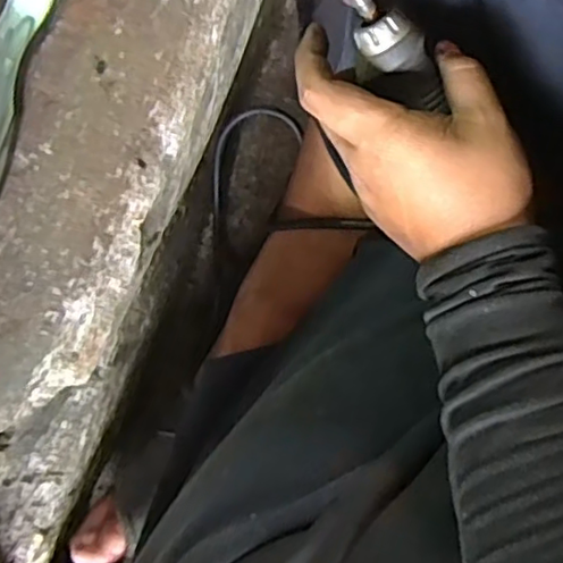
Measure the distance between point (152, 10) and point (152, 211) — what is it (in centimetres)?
10.2

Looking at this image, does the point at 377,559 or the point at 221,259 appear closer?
the point at 377,559

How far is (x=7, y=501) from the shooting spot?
446mm

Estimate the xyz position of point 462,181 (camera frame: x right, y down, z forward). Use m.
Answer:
(0.078, -0.043, 0.291)

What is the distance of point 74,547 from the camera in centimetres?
45.4

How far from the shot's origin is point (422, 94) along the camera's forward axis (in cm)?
32.1

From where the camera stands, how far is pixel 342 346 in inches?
15.03

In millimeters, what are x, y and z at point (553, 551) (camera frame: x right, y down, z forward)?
(93, 89, 246)

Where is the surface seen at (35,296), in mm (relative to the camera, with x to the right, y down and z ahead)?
(-105, 4, 332)

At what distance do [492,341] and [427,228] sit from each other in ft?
0.186

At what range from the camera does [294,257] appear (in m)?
0.468

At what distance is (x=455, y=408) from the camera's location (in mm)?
291

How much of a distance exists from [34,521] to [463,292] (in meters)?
0.294

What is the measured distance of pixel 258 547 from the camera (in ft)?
1.017

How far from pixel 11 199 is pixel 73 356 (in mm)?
77

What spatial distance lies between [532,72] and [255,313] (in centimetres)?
22.8

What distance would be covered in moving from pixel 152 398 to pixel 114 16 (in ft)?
0.968

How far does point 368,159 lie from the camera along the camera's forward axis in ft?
0.995

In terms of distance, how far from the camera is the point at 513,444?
0.873ft
